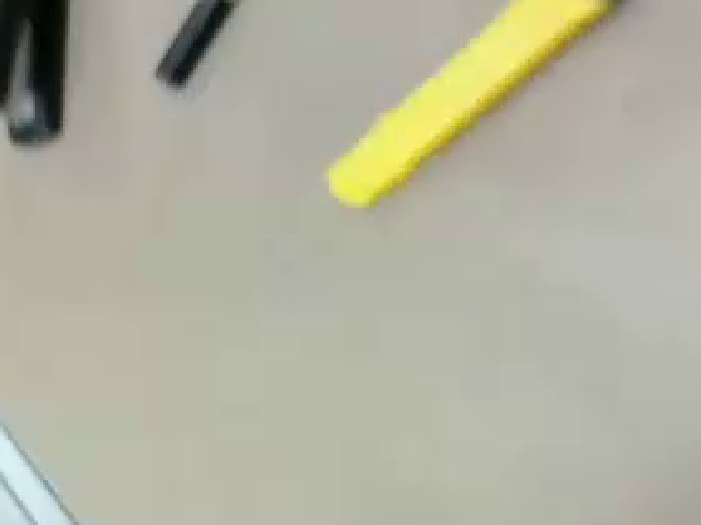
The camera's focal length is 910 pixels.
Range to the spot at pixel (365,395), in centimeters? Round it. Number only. 35
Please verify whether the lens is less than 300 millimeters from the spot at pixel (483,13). no
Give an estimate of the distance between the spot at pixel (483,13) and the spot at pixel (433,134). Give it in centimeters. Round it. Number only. 6
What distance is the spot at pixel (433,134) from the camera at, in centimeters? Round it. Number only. 35
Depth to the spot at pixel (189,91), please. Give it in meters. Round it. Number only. 0.41
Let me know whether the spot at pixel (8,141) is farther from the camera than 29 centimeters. yes
